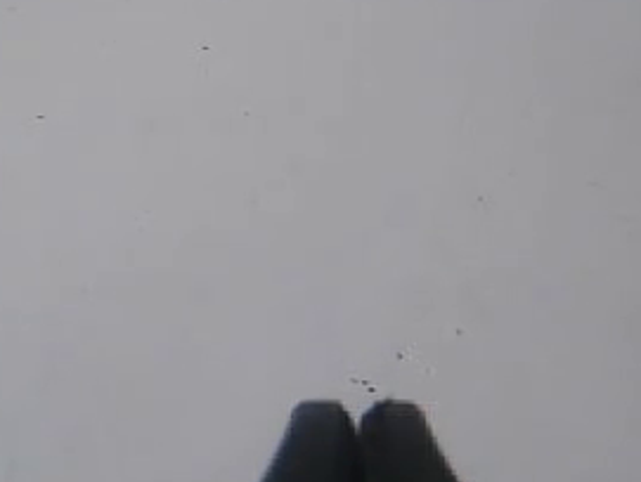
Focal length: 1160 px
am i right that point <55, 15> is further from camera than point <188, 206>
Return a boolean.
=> True
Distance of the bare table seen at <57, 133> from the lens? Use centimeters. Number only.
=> 49.4
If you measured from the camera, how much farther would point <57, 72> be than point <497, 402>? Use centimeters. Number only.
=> 16.5
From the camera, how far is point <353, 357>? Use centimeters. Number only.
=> 38.3
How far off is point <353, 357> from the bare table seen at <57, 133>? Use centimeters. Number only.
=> 18.5
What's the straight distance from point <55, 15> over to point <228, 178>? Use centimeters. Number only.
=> 16.5
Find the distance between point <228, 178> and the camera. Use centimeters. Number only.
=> 45.9
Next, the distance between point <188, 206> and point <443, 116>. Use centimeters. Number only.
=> 11.1
